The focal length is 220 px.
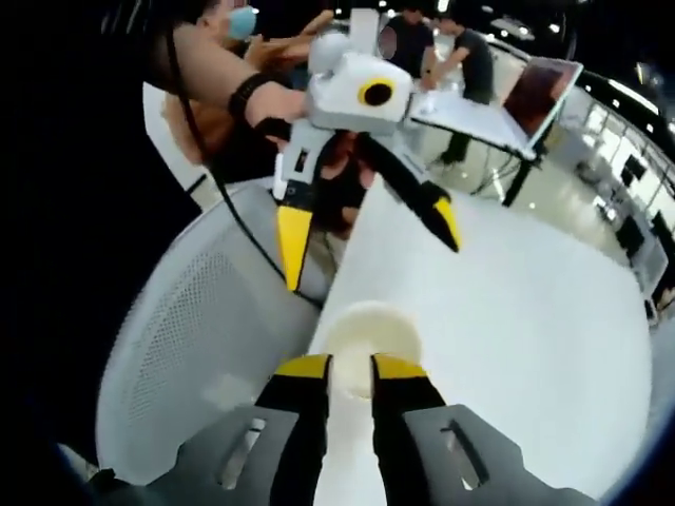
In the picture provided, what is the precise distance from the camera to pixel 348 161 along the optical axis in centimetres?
20.8

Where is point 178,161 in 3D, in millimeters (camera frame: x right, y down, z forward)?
(-1573, -880, 1483)

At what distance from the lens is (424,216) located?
0.182m

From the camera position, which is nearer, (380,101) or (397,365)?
(397,365)

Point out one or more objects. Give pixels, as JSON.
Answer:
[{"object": "white mesh chair", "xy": [200, 348]}]

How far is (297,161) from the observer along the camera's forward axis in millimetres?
145

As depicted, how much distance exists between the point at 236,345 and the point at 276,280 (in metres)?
0.082

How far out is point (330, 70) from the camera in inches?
4.95

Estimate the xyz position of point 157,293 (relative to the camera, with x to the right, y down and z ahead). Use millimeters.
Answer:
(-151, 29, 127)

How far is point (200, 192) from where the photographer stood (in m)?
1.672

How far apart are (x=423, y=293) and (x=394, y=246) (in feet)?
0.287

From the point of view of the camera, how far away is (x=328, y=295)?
0.943 feet

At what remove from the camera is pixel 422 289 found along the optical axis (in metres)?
0.297

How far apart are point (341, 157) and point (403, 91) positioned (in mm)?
89

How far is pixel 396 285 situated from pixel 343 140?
0.196m

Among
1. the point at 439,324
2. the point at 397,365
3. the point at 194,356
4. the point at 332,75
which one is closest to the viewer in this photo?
the point at 397,365

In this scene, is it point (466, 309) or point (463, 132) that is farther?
point (463, 132)

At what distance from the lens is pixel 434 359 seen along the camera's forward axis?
0.782 feet
